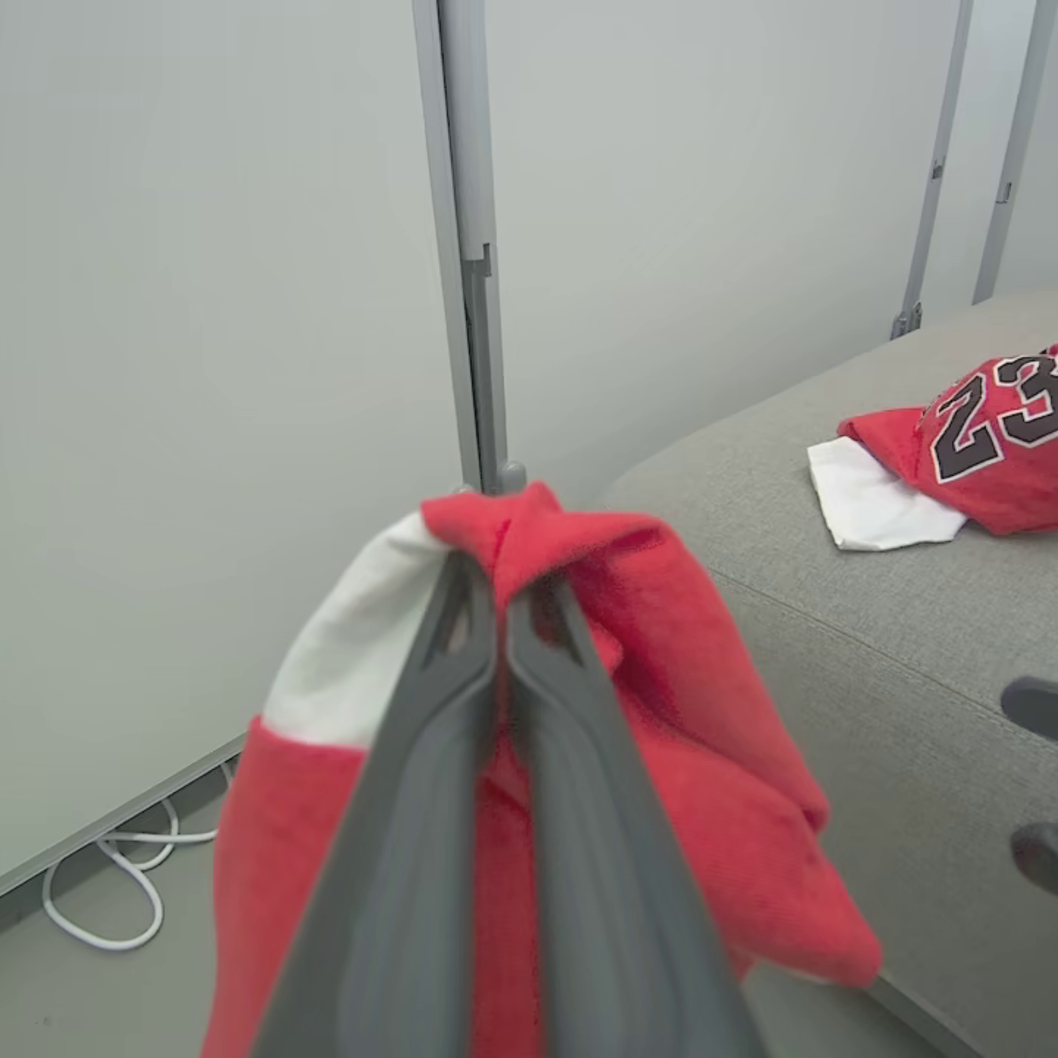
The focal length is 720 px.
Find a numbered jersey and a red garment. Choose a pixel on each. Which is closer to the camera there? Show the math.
Numbered jersey: at (1011, 450), depth: about 44.2 cm
Red garment: at (744, 803), depth: about 10.4 cm
Comparison: 10.4 < 44.2
Closer to the camera: red garment
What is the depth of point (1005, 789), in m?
0.362
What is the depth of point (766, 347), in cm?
117.2
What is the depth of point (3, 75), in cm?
44.0
